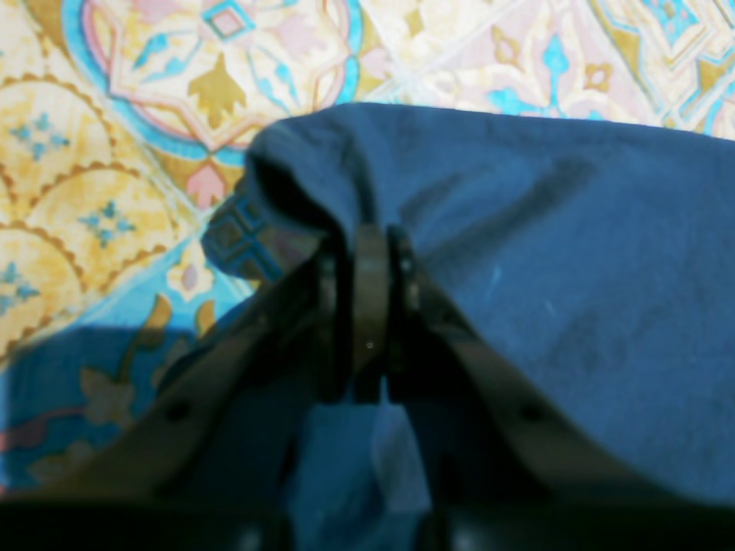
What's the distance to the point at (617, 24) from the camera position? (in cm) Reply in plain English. The distance from the camera to the point at (617, 24) is 17.6 centimeters.
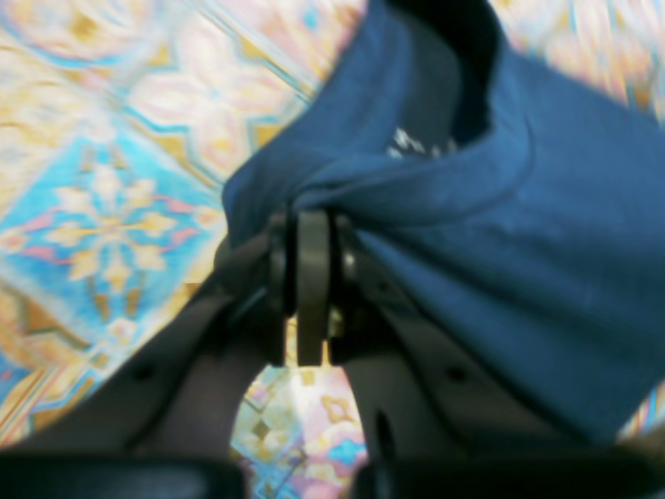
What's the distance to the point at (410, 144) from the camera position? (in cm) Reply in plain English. The distance from the camera to the point at (410, 144) is 21.1 centimeters.
